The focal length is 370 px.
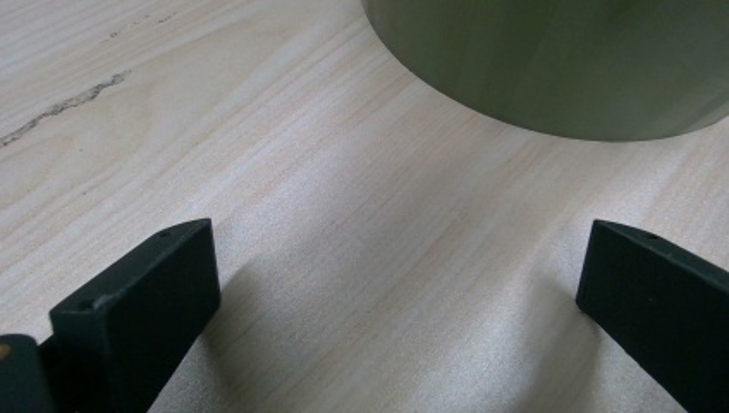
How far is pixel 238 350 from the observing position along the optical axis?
0.092 meters

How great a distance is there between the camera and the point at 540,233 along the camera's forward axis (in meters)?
0.105

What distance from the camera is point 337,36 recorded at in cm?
14.1

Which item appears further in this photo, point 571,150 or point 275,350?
point 571,150

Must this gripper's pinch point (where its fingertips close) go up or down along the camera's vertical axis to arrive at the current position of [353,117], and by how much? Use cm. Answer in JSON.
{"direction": "up", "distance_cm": 3.7}

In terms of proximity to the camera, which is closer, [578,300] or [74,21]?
[578,300]

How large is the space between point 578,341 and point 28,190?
0.160 meters

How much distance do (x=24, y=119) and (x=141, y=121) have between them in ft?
0.129

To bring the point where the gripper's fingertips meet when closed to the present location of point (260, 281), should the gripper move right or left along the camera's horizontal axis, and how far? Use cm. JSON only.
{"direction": "left", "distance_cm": 3.7}

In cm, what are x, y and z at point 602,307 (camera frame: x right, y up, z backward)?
(5.2, -2.2, -8.1)

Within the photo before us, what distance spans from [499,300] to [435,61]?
0.249 ft

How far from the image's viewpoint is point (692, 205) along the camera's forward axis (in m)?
0.109

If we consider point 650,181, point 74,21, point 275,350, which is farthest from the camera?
point 74,21

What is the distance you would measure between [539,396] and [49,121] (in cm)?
16.7

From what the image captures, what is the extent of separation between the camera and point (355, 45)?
139 millimetres

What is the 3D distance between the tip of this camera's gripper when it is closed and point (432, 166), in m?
0.023

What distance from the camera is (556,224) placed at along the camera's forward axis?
10.7 cm

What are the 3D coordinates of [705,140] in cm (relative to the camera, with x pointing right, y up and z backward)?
(11.0, 2.2, -12.0)

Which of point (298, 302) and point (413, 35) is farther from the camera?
point (413, 35)

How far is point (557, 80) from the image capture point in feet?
0.333

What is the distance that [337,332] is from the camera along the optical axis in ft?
0.306

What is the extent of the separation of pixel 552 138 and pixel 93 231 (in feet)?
0.466

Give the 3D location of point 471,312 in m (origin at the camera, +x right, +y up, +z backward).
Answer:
(0.028, -0.027, -0.096)

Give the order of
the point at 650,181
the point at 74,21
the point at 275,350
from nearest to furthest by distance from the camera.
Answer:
the point at 275,350 → the point at 650,181 → the point at 74,21

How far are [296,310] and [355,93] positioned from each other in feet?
0.245

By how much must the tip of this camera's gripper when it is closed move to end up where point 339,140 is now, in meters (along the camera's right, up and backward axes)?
(-0.018, 0.029, -0.006)

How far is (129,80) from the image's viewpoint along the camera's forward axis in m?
0.132
